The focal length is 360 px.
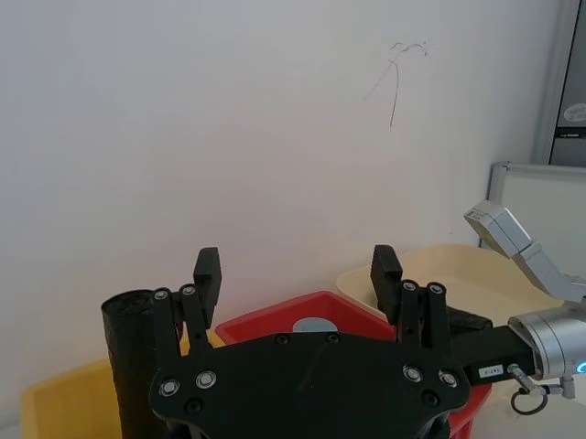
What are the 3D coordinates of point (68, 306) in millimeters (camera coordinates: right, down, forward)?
(-242, 89, 384)

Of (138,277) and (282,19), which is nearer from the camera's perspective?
(138,277)

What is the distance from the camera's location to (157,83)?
39.2cm

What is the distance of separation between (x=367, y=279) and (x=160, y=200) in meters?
0.340

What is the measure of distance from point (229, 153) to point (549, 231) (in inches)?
29.46

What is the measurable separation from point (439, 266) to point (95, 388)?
60.3 cm

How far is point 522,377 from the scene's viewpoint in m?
0.313

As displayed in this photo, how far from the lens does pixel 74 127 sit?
355 millimetres

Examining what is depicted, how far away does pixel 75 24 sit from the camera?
33.9 centimetres

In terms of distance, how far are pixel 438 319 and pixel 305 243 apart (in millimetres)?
431

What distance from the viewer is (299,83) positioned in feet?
1.652

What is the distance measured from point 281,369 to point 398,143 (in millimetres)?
614

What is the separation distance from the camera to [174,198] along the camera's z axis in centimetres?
42.9

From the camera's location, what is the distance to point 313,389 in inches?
3.79

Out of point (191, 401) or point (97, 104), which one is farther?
point (97, 104)

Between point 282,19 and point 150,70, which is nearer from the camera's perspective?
point 150,70

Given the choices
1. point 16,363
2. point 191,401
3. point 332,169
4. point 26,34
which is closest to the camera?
point 191,401

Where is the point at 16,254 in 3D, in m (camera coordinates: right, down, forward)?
(-0.270, 0.030, 0.347)

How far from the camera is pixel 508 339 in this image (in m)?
0.327

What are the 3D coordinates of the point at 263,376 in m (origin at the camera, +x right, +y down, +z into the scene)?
(-0.008, 0.043, 0.100)

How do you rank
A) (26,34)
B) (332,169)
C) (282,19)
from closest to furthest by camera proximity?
(26,34) < (282,19) < (332,169)

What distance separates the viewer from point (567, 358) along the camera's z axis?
306 millimetres

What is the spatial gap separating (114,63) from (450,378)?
1.326 ft
